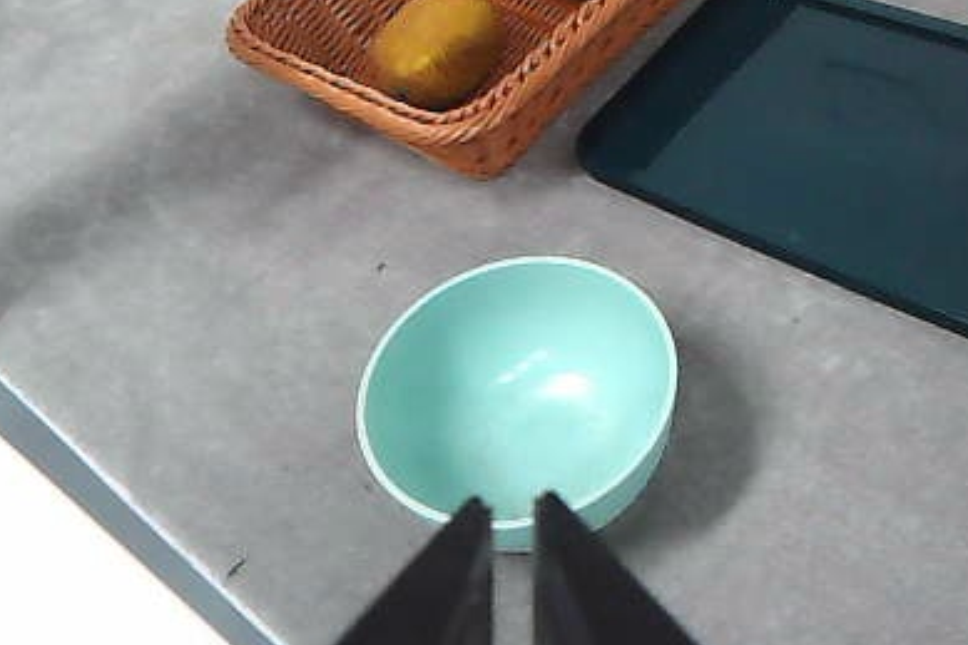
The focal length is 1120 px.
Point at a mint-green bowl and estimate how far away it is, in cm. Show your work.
Pixel: (518, 392)
Opposite edges: (378, 339), (663, 453)
Apparent span = √((663 − 378)² + (453 − 339)²) = 307 px
True span ≈ 11.4 cm
Depth = focal length × true span ÷ apparent span = 1120 × 11.4 ÷ 307 = 41.6 cm
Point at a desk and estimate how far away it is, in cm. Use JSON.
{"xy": [140, 240], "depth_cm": 59.3}
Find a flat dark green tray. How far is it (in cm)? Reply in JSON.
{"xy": [924, 168], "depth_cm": 49.5}
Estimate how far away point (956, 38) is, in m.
0.540
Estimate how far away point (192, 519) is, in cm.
47.0
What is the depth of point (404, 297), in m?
0.524
